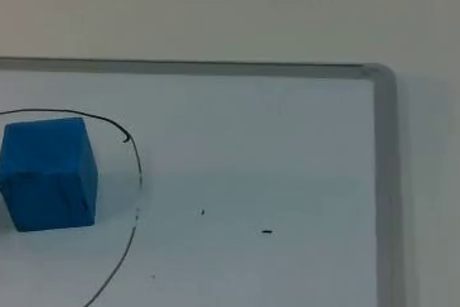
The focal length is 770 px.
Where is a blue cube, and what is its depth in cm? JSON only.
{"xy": [48, 169], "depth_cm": 45.2}
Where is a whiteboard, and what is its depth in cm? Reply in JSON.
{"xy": [252, 278], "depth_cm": 45.6}
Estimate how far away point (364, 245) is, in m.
0.469
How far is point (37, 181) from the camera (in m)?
0.454
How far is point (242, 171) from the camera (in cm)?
51.6
